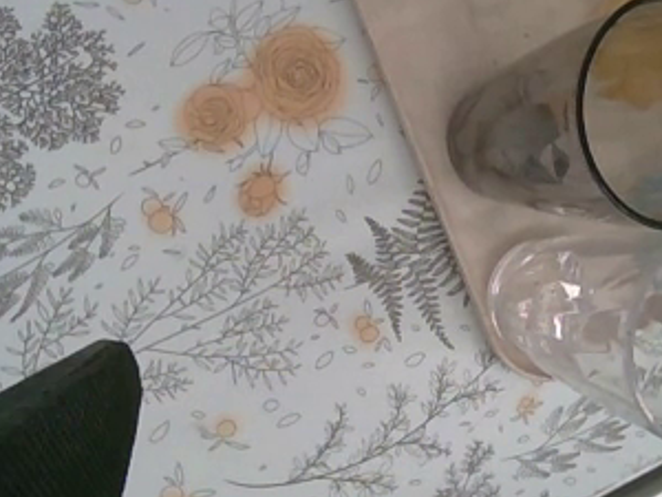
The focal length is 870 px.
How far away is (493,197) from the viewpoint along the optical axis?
16.05 inches

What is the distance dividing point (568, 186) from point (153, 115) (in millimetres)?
183

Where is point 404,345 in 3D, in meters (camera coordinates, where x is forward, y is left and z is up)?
(0.417, -0.036, -0.047)

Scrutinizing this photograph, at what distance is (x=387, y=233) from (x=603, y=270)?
0.121 metres

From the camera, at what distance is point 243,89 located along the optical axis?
39.2 centimetres

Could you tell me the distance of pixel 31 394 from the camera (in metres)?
0.118

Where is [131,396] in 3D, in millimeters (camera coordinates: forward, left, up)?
(149, 34, -25)

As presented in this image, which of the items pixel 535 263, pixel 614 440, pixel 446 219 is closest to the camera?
pixel 535 263

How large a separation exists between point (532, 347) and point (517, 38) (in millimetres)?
155

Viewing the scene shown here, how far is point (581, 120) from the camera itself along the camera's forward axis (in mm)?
276

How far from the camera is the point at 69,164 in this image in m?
0.374

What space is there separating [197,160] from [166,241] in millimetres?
39

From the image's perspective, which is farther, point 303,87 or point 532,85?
point 303,87

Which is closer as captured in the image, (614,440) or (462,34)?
(462,34)

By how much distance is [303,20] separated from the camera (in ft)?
1.304

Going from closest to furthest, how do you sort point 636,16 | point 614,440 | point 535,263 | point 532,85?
point 636,16 < point 532,85 < point 535,263 < point 614,440

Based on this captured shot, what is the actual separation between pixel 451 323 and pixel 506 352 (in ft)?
0.100

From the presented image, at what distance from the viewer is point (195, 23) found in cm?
38.5

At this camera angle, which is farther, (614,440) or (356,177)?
(614,440)

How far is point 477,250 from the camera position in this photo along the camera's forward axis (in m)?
0.420

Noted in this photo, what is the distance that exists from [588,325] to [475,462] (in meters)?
0.141

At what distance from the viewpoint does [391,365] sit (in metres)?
0.416

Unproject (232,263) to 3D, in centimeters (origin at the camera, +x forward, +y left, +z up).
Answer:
(39.4, 4.3, -0.7)
